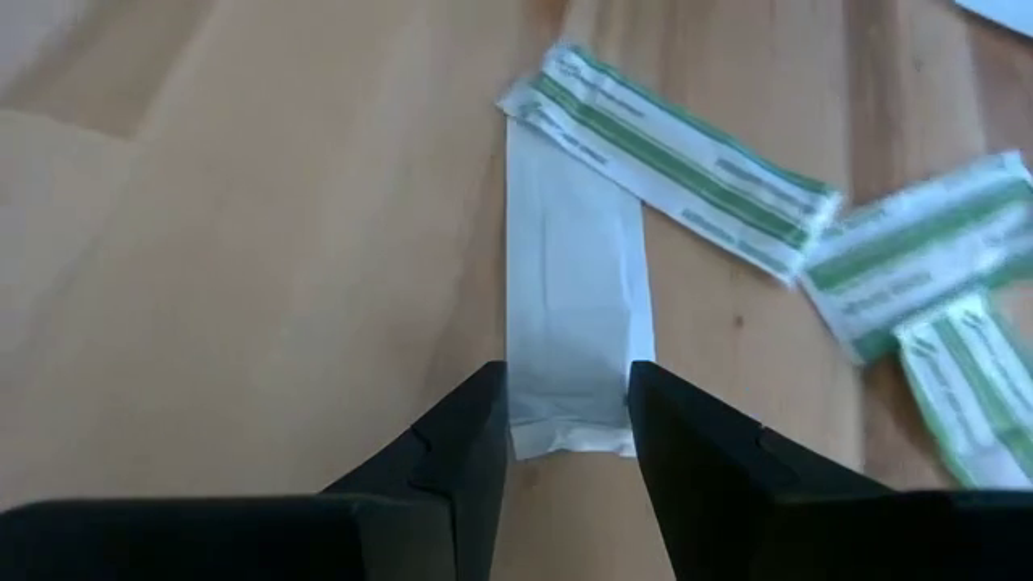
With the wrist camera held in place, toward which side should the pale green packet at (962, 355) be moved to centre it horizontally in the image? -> left
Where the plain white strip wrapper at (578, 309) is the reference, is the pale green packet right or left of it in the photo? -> right
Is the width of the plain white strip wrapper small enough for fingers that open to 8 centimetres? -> yes
